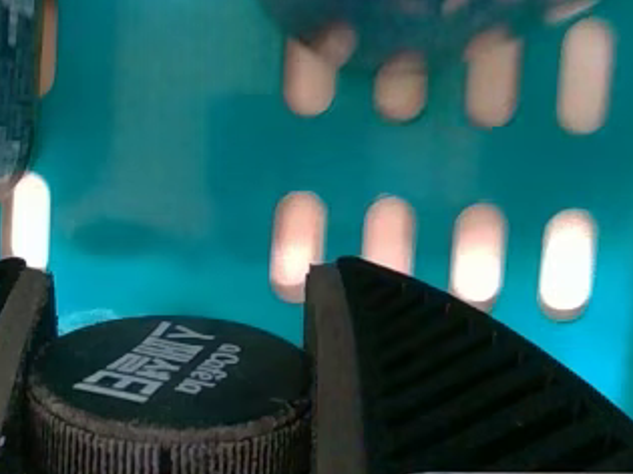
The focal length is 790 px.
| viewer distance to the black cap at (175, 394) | 9.8 cm |
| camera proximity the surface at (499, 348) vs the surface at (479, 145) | the surface at (499, 348) |
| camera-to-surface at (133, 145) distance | 15.5 cm |
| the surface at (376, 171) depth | 15.9 cm |
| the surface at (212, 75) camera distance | 15.5 cm |
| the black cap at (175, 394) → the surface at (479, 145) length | 8.8 cm |
